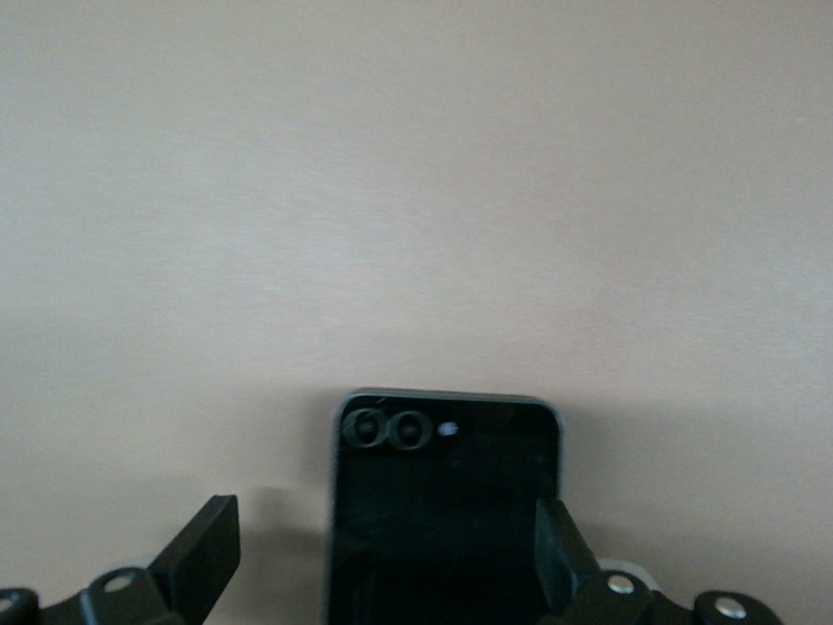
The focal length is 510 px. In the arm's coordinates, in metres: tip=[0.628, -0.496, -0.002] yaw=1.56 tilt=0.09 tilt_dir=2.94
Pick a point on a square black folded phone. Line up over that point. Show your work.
Square black folded phone: pixel (443, 508)
Where the gripper would land: (388, 508)
Offset right in the image ~ 0.017 m
Offset up in the image ~ 0.006 m
Image right, in the arm's axes = (cos(yaw), sin(yaw)) = (cos(1.56), sin(1.56)) = (0.011, 1.000)
Image up, in the arm's axes = (-sin(yaw), cos(yaw)) = (-1.000, 0.011)
Move = offset right * image right + offset up * image up = 0.017 * (0.011, 1.000) + 0.006 * (-1.000, 0.011) = (-0.006, 0.017) m
Goal = tip + move = (0.628, -0.496) + (-0.006, 0.017) = (0.622, -0.479) m
Length of the move = sqrt((-0.006)**2 + 0.017**2) = 0.018 m
Lined up to begin with (within 0.02 m)? 0.018 < 0.02, so yes
